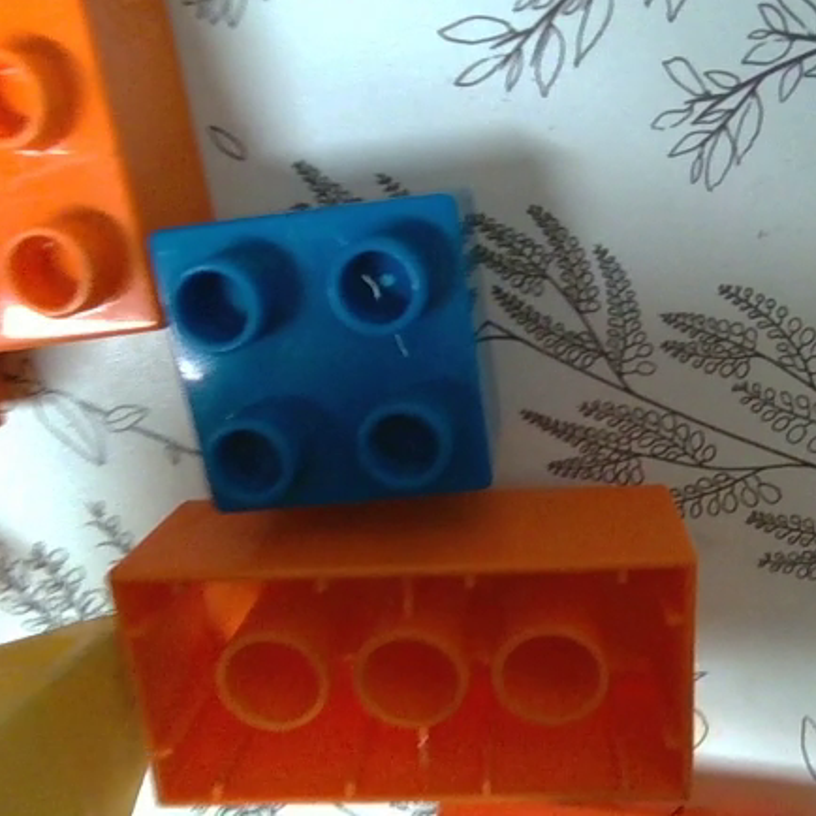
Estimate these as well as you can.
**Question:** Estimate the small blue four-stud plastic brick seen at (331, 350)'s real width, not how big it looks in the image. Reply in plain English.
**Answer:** The true width of the small blue four-stud plastic brick seen at (331, 350) is 3.1 centimetres.

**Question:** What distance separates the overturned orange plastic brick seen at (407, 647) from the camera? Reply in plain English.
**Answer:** The overturned orange plastic brick seen at (407, 647) sits 8.9 centimetres from the camera.

